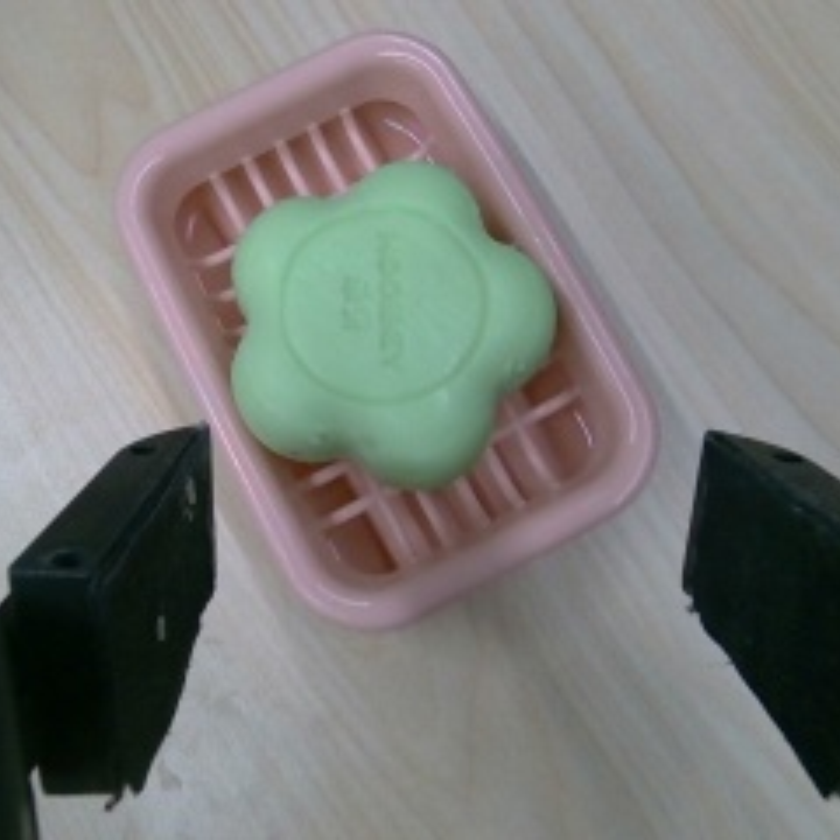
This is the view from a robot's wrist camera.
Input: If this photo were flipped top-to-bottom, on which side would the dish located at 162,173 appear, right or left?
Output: left
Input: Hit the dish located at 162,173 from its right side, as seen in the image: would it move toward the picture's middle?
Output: no
